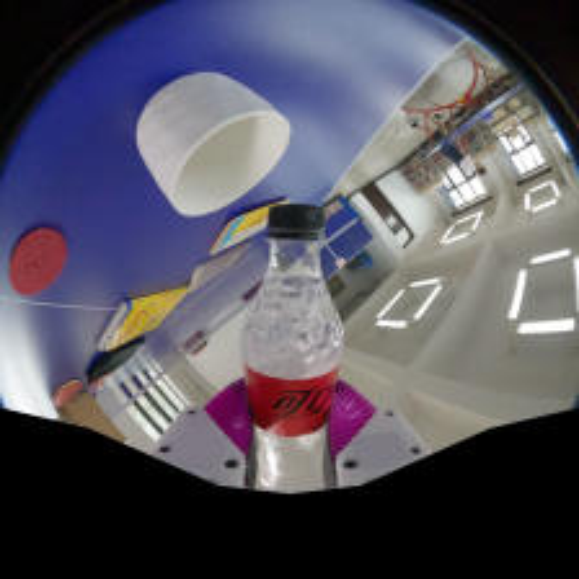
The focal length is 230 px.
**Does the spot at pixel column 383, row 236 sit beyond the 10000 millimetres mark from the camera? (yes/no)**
no

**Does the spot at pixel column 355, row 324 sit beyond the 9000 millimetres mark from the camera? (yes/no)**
no

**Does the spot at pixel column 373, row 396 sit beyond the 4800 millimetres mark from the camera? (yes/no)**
no

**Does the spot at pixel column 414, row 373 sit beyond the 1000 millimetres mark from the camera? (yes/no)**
yes

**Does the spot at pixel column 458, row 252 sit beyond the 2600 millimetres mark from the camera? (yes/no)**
yes

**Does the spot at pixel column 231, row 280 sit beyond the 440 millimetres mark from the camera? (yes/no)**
yes

